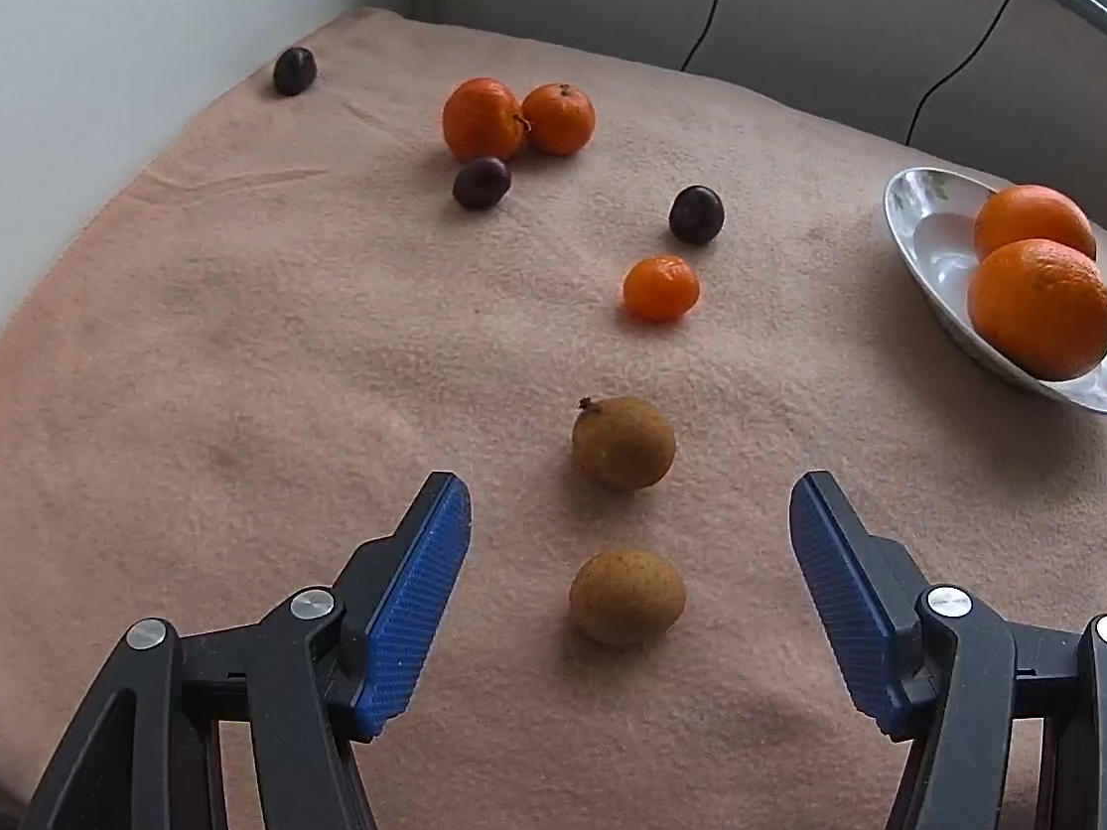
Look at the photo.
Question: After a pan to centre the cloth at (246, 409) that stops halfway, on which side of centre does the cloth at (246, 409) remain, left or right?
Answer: left

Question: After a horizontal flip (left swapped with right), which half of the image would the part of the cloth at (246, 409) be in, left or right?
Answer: right

